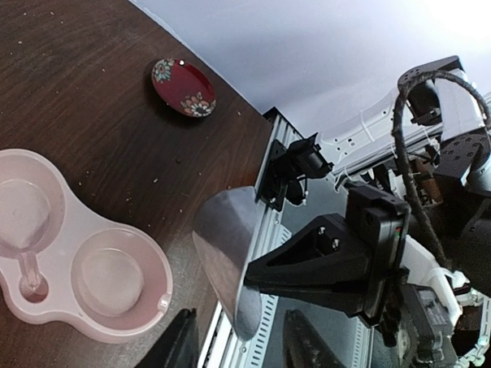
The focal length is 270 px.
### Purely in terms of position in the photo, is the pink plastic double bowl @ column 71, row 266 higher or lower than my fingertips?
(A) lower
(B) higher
B

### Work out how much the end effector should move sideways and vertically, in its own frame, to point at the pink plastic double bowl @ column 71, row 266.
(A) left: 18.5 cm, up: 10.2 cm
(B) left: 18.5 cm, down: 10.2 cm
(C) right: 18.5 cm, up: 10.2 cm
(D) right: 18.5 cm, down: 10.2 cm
B

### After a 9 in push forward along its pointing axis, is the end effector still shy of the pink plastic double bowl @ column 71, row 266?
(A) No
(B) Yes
A

